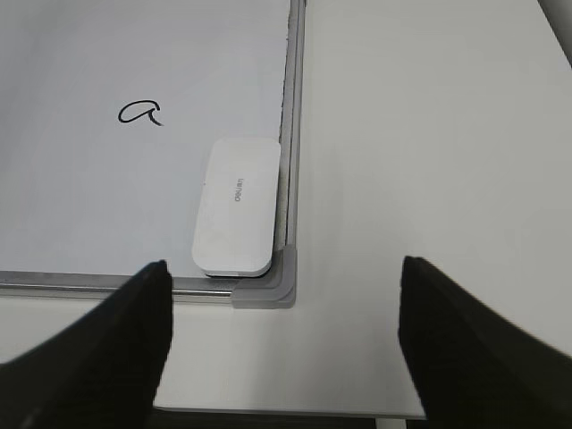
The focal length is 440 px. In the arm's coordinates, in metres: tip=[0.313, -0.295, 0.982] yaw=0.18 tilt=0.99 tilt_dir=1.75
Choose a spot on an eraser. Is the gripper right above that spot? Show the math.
Eraser: at (238, 204)
Where the gripper would land: (282, 404)
Offset right in the picture ~ -0.036 m
Offset up in the picture ~ 0.153 m
Picture right, in the arm's axes = (cos(yaw), sin(yaw)) = (cos(0.18), sin(0.18)) = (0.984, 0.179)
Picture up, in the arm's axes = (-sin(yaw), cos(yaw)) = (-0.179, 0.984)
Move = offset right * picture right + offset up * picture up = -0.036 * (0.984, 0.179) + 0.153 * (-0.179, 0.984) = (-0.063, 0.144) m
Target = tip + move = (0.313, -0.295) + (-0.063, 0.144) = (0.250, -0.151) m
Distance to move = sqrt((-0.063)**2 + 0.144**2) = 0.157 m
Lined up (within 0.02 m)? 0.157 >= 0.02, so no
